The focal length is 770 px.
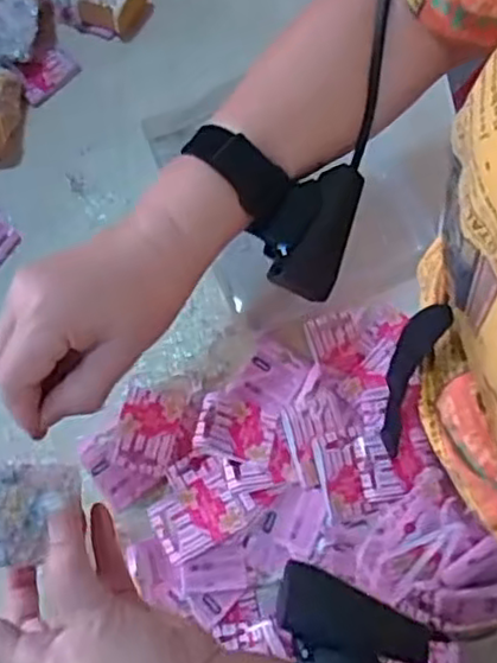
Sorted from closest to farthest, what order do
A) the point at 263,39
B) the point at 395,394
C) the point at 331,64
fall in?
1. the point at 331,64
2. the point at 395,394
3. the point at 263,39

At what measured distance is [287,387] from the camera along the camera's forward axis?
2.048 feet

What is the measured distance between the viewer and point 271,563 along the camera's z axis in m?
0.593

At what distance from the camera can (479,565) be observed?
0.579m

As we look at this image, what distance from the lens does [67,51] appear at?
2.247ft

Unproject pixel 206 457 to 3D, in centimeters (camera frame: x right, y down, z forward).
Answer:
(-3.2, 9.1, 61.1)

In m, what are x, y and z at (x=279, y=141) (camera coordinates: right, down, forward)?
(0.016, -0.101, 0.397)

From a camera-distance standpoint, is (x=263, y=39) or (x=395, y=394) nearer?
(x=395, y=394)

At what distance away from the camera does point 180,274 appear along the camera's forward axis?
14.86 inches

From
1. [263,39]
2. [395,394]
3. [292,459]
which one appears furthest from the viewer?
[263,39]

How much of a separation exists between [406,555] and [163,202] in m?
0.335

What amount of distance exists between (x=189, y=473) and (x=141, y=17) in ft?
1.331

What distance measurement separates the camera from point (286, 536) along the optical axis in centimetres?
59.3

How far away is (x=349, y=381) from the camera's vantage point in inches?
24.64

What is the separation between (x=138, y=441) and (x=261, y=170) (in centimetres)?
29.1

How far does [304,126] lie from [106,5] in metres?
0.346

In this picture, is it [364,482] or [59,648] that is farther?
[364,482]

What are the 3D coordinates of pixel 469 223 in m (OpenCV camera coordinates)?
(0.100, -0.050, 0.351)

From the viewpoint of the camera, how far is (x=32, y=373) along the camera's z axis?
1.159 feet

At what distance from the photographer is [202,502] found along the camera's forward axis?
592 millimetres

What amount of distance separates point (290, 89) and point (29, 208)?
0.336 metres

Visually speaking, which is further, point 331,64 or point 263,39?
point 263,39

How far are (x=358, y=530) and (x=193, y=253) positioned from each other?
29.8 centimetres
